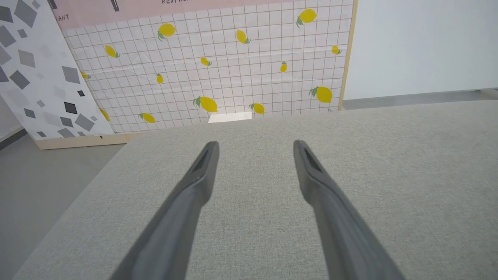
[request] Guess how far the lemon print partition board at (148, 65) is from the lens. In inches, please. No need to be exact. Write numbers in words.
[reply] thirty-four inches
